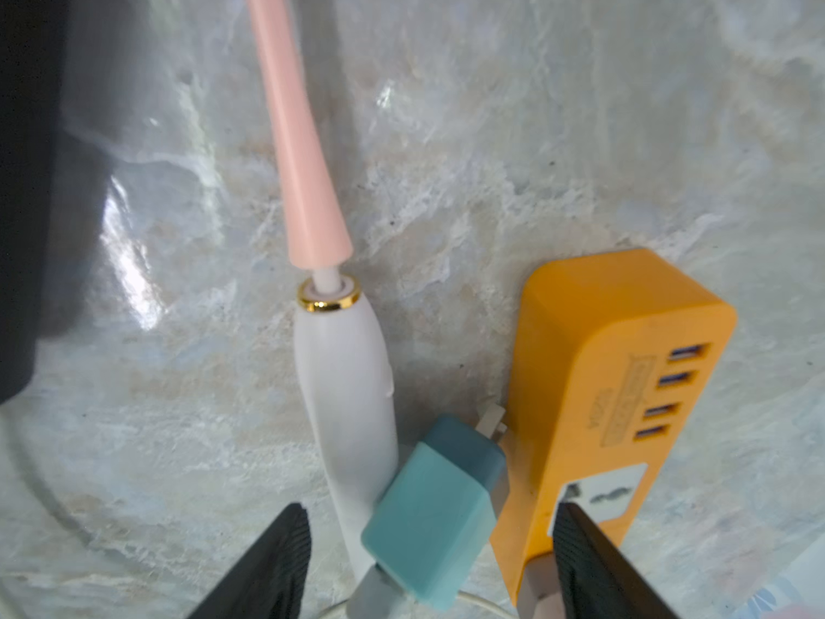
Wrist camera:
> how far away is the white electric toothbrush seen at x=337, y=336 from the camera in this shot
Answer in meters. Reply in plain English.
The white electric toothbrush seen at x=337, y=336 sits 0.083 m from the camera.
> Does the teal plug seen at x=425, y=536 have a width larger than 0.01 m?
Yes
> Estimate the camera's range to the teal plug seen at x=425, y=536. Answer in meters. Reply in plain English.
The image puts the teal plug seen at x=425, y=536 at a depth of 0.103 m.
